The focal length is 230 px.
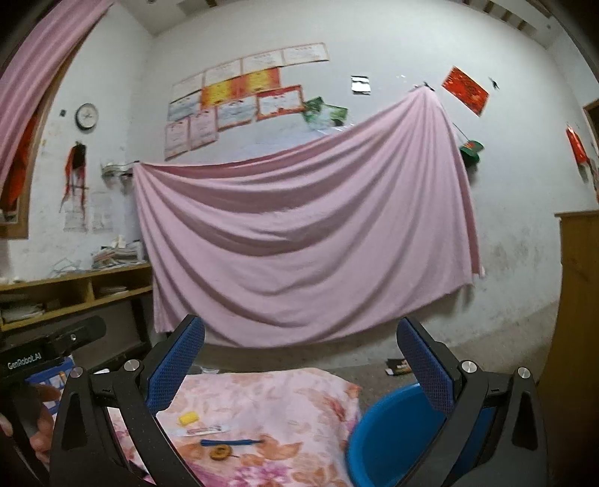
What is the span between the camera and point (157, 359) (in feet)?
0.220

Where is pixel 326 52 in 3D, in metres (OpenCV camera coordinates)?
(0.187, -1.258, 1.060)

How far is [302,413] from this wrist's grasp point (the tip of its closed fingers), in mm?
205

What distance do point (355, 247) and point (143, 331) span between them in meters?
1.473

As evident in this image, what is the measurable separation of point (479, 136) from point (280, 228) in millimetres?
1340

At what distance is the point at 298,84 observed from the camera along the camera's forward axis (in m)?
1.095

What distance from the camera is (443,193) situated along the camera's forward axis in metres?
0.943

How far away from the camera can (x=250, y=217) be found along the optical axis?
43.48 inches

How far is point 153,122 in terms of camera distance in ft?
4.067

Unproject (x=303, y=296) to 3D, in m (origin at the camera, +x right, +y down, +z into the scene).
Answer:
(0.028, 0.220, 1.056)

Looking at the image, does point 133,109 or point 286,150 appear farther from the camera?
point 133,109

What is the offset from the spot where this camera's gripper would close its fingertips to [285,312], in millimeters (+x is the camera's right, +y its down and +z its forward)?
(-53, 257, 918)

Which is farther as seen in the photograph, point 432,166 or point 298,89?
point 298,89

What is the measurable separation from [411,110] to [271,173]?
84.8 centimetres

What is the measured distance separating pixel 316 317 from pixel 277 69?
1442mm

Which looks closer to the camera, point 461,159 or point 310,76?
point 461,159

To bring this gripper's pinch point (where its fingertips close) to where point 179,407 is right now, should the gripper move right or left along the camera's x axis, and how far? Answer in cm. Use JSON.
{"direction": "left", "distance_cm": 18.7}

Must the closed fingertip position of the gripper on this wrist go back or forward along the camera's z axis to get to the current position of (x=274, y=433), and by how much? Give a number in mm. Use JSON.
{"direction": "forward", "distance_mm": 77}

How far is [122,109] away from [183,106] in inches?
23.86

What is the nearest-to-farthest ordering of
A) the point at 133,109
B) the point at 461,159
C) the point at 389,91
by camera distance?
1. the point at 461,159
2. the point at 389,91
3. the point at 133,109

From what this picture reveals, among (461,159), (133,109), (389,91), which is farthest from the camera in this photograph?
(133,109)

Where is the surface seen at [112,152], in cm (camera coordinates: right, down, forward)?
(-130.5, -68.4, 112.4)

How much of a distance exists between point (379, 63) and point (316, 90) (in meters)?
0.480

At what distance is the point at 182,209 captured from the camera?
1130mm

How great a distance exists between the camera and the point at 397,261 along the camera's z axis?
98.6cm

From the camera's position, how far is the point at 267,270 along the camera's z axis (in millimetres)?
1093

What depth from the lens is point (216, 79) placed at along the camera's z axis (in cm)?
116.6
